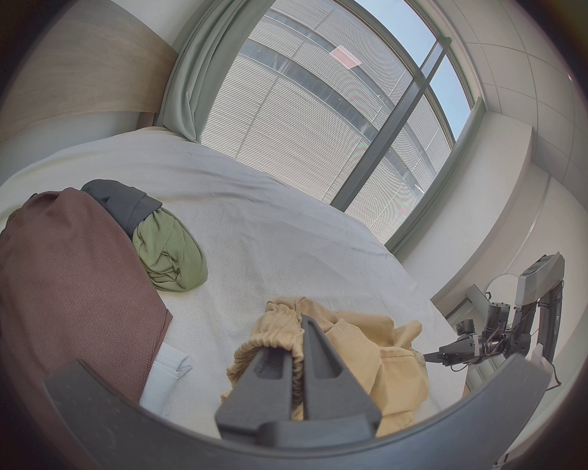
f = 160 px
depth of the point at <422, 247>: 1.6 m
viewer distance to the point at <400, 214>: 1.8 m
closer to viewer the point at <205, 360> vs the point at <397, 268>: The point at <205, 360>
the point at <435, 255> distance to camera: 1.4 m
